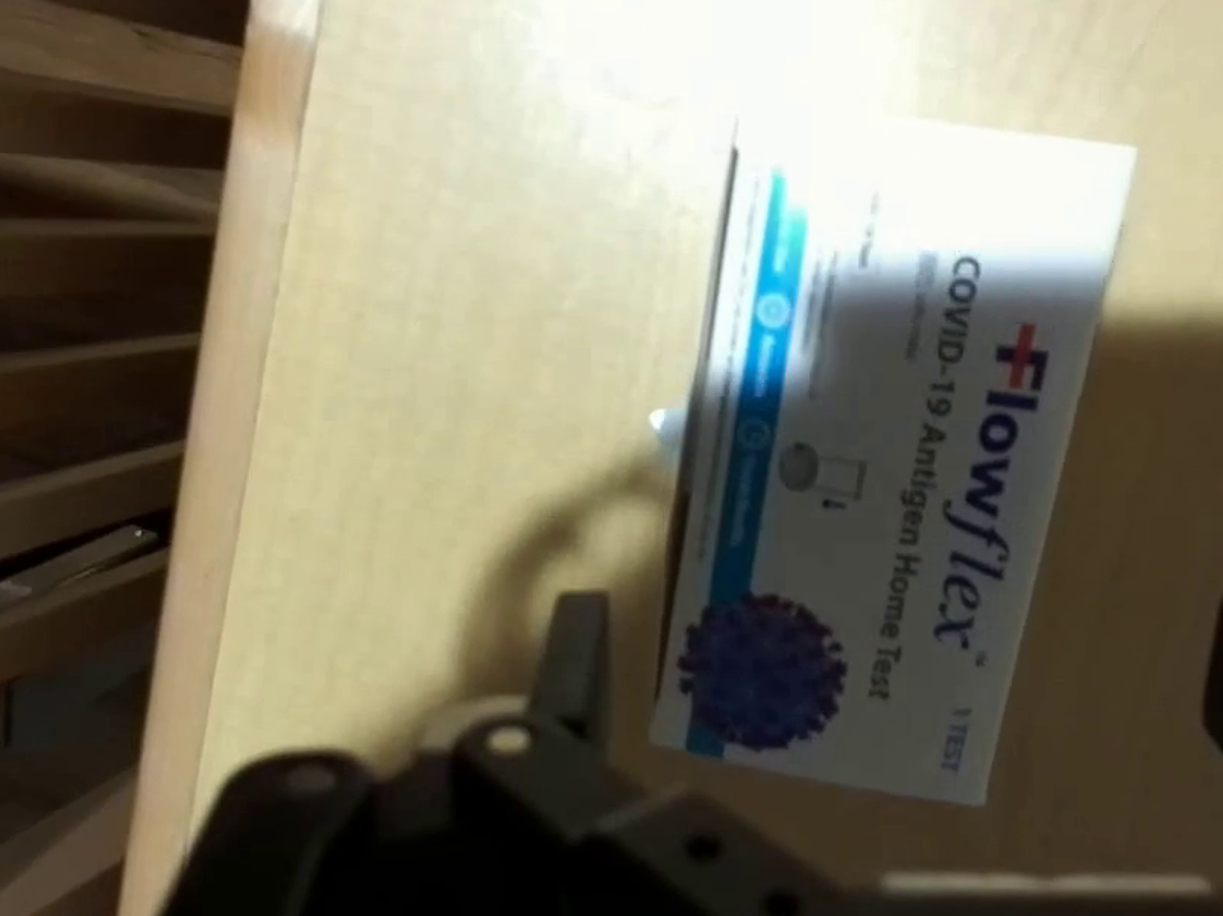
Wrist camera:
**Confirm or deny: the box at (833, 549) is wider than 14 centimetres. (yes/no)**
No

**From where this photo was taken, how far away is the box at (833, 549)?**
~19.2 centimetres

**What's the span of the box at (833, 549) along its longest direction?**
~11.4 centimetres

